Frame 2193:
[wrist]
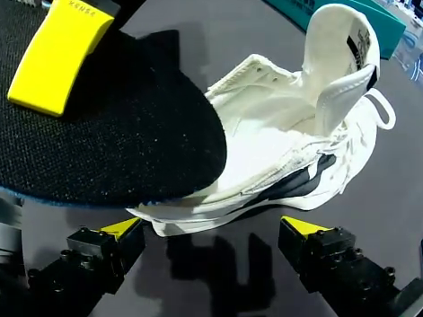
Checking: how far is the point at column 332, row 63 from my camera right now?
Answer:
92 mm
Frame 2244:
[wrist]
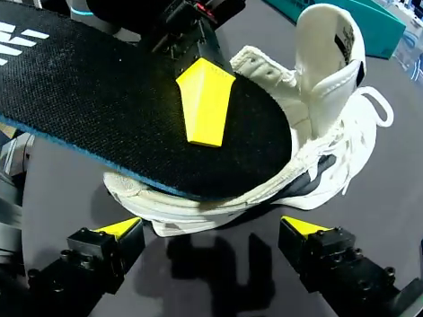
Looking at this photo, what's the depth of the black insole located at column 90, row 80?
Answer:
58 mm
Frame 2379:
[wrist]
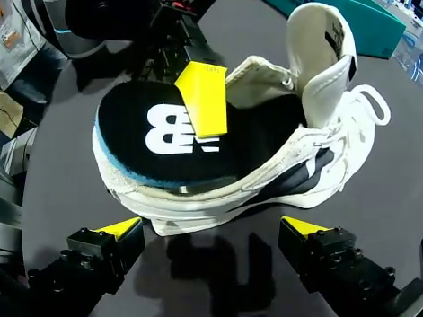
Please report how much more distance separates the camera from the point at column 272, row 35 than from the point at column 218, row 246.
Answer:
159 mm
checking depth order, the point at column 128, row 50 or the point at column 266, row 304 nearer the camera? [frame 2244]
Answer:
The point at column 128, row 50
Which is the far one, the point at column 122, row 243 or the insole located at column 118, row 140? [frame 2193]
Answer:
The point at column 122, row 243
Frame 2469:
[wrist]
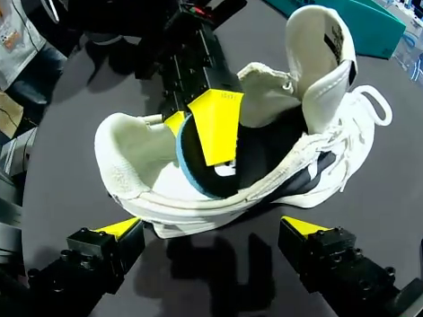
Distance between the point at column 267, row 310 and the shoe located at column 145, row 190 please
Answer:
165 mm
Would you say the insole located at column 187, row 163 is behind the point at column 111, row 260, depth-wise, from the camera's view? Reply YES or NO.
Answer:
YES
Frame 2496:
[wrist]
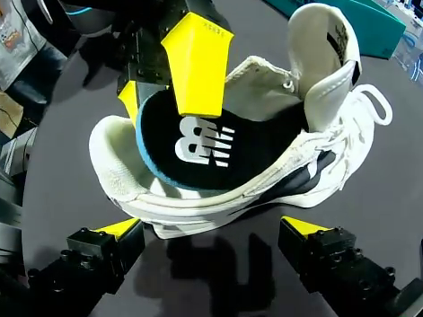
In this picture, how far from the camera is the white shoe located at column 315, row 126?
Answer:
96 mm
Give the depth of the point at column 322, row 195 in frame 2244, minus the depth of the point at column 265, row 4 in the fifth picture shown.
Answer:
-267 mm
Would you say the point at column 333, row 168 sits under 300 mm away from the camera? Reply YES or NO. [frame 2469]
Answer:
YES
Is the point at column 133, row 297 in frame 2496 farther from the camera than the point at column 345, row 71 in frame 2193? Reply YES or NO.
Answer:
YES
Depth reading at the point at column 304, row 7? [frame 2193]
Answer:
297 mm
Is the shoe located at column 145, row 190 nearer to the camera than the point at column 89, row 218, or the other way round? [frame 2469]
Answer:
The shoe located at column 145, row 190
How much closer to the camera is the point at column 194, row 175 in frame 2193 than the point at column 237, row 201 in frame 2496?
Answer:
25 mm
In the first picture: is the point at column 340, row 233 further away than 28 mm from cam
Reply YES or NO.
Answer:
YES
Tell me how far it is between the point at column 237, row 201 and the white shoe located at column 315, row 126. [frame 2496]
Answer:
62 mm
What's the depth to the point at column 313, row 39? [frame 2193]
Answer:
88 mm
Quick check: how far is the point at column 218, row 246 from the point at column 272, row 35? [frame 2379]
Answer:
401 mm
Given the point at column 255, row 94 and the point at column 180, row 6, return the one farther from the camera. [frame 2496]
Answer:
The point at column 255, row 94
